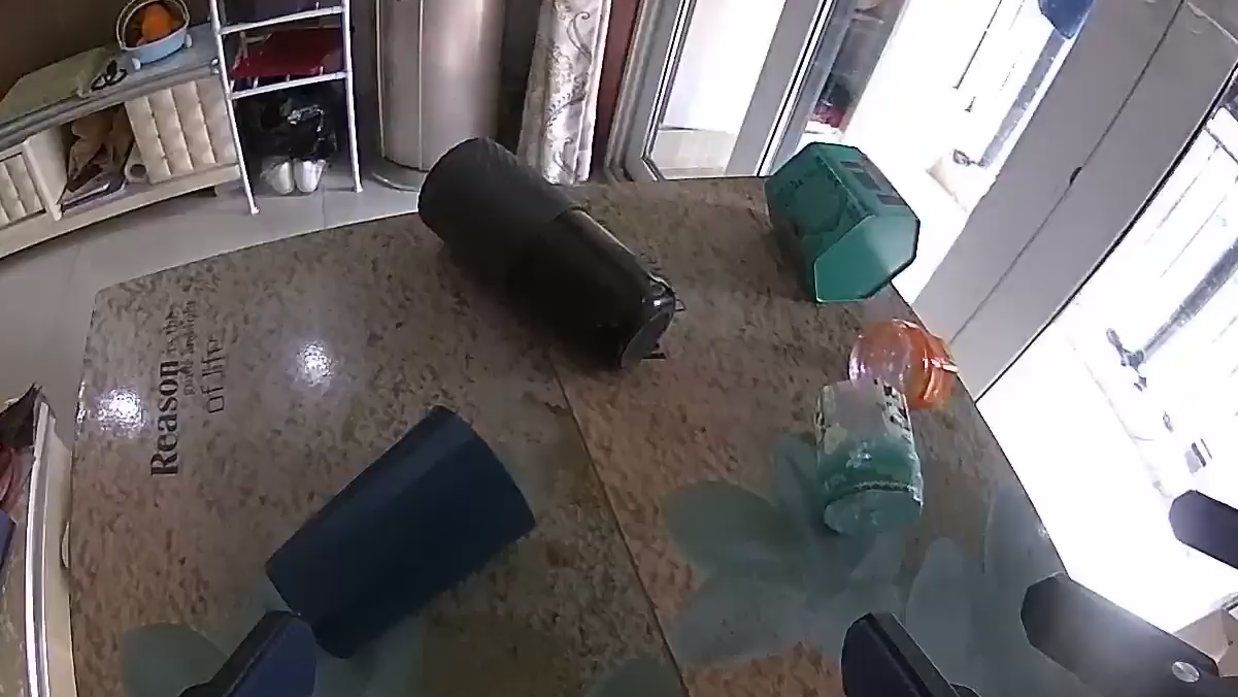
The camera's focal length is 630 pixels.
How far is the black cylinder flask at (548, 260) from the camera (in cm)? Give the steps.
Real size ≈ 7.2 cm
Edge pixels: (515, 304), (586, 212)
Size in the image = √((586 - 515)² + (304 - 212)²) = 116 px
Depth = focal length · real size / size in the image = 630 · 7.2 / 116 = 39.1 cm
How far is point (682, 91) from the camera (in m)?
1.597
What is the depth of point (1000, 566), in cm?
37.7
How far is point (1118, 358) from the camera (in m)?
1.392
